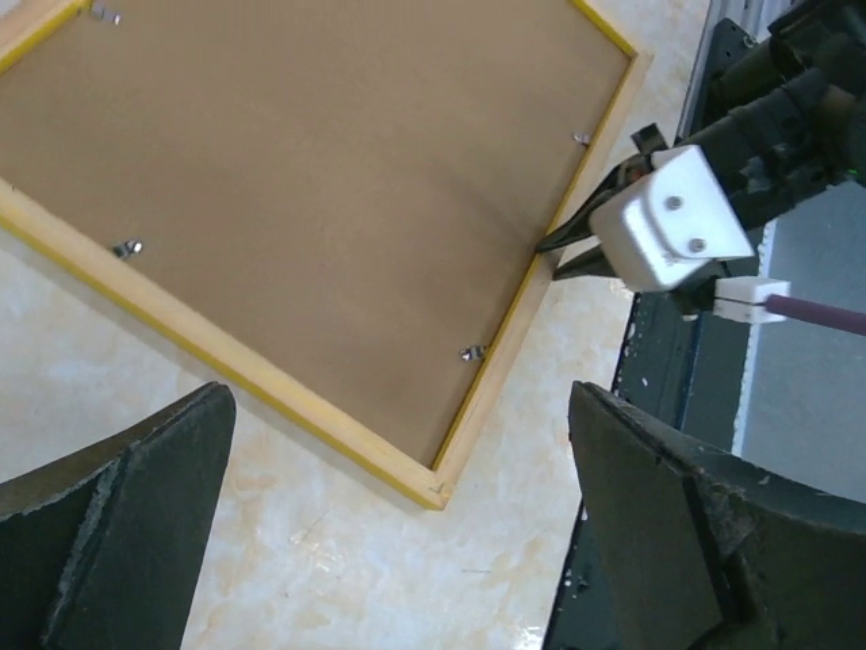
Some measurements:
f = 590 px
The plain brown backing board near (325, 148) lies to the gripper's left.
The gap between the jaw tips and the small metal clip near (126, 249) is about 0.222 m.
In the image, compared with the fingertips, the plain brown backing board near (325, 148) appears higher.
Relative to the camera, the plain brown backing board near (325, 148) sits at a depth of 0.373 m.
